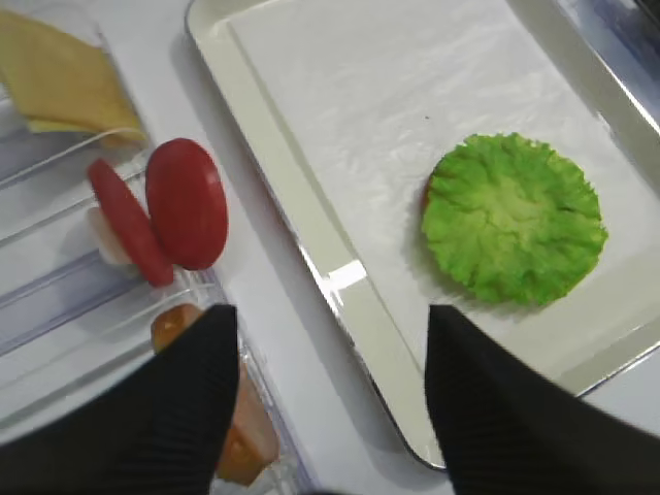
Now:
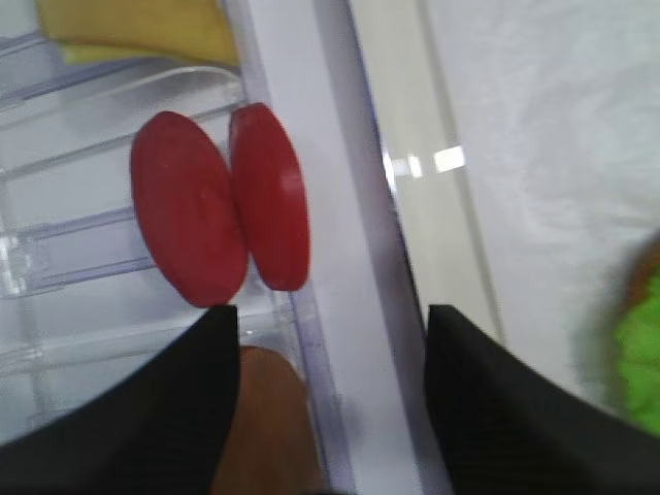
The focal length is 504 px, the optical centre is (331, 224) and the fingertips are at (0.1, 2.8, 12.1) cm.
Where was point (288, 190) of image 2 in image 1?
[211, 183]
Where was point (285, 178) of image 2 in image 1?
[208, 175]
